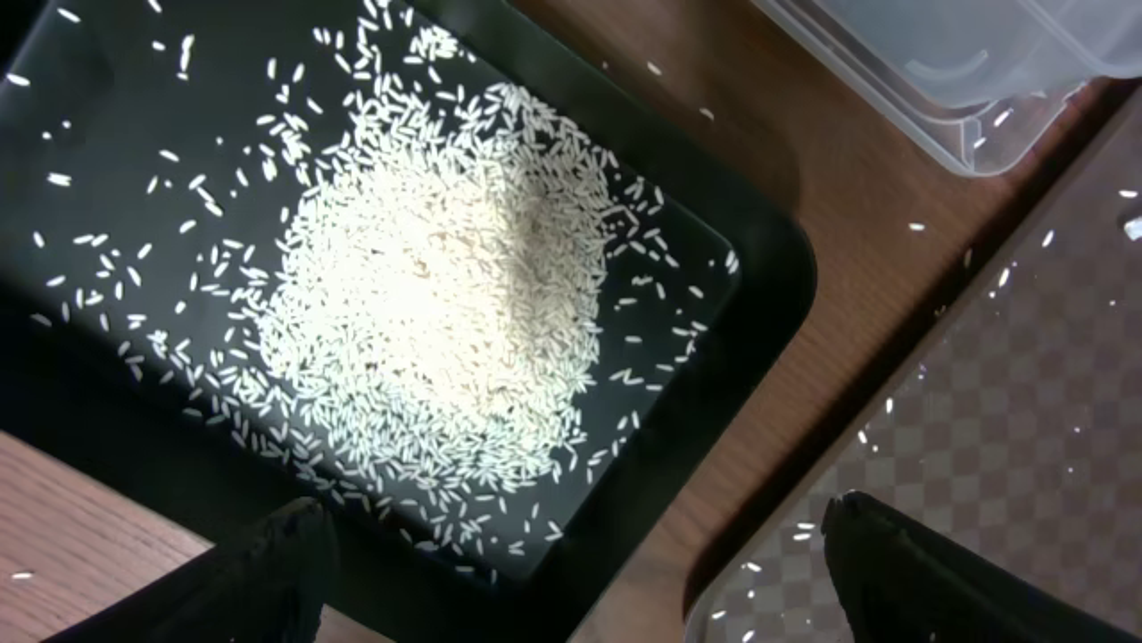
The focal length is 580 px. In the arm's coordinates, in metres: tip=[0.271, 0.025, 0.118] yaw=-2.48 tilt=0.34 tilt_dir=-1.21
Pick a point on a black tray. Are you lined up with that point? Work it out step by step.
Black tray: pixel (104, 422)
Going straight down, the gripper lands at: (538, 369)
Error right in the picture ≈ -0.146 m
Error up in the picture ≈ -0.014 m
Picture right, in the arm's axes = (cos(yaw), sin(yaw)) = (cos(-2.48), sin(-2.48)) = (-0.789, -0.614)
Picture up, in the arm's axes = (-sin(yaw), cos(yaw)) = (0.614, -0.789)
Move = error right × picture right + error up × picture up = -0.146 × (-0.789, -0.614) + (-0.014) × (0.614, -0.789) = (0.107, 0.101) m
Goal = tip + move = (0.271, 0.025) + (0.107, 0.101) = (0.378, 0.126) m
Length of the move = √(0.107² + 0.101²) = 0.147 m
Lined up (within 0.02 m)? 0.147 ≥ 0.02, so no
